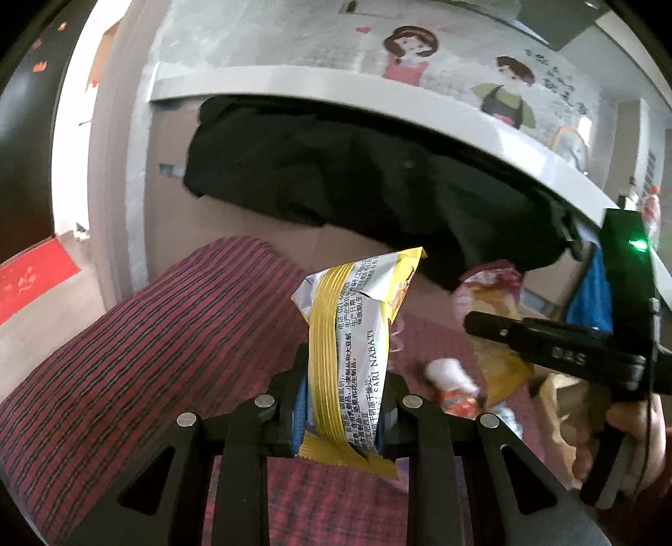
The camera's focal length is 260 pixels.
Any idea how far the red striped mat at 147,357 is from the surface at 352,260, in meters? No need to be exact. Taking depth into account, the red striped mat at 147,357 and the surface at 352,260 are 0.32 m apart.
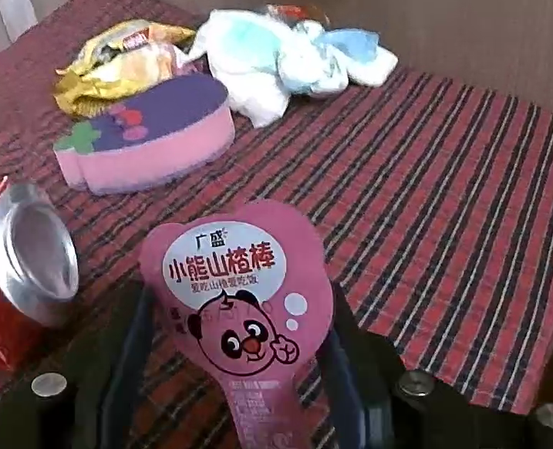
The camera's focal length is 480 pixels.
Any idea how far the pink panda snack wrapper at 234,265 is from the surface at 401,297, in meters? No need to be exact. Taking depth into account, the pink panda snack wrapper at 234,265 and the surface at 401,297 are 0.12 m apart.
